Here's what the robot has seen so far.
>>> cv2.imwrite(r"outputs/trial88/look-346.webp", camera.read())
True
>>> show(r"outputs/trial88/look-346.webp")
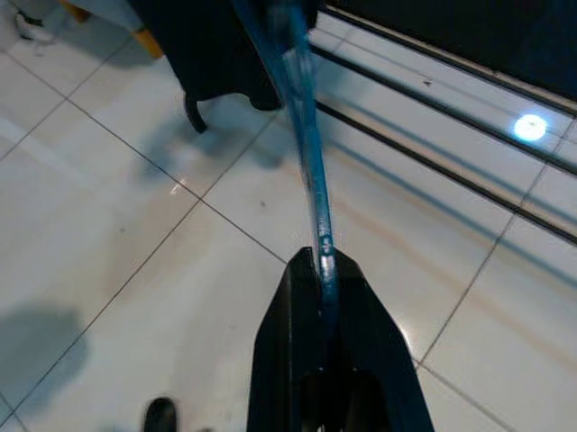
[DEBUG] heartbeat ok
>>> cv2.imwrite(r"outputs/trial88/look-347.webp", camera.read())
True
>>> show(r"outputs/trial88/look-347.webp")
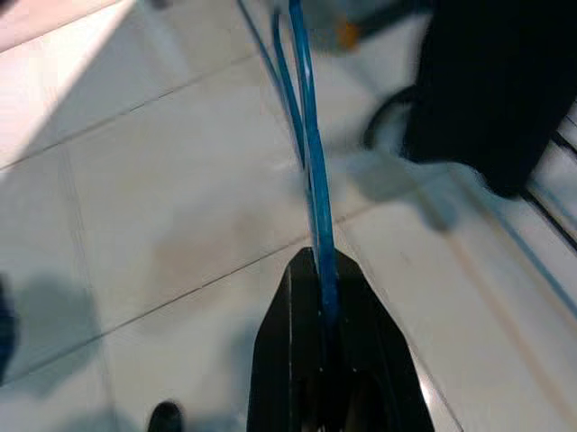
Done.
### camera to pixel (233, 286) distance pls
29.2 in

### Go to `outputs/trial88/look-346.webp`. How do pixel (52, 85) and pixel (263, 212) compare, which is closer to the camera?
pixel (263, 212)

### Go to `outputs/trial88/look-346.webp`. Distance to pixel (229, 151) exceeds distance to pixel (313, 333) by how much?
31.1 in

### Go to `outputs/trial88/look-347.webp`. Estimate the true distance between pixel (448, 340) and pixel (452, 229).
8.3 in

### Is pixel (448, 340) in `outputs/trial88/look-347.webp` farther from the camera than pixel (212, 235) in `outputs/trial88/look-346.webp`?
nope

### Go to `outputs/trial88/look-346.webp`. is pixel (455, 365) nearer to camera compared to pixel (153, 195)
yep

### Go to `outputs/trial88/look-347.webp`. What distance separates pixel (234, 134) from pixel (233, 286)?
14.1 in

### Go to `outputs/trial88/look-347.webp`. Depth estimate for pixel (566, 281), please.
25.3 in

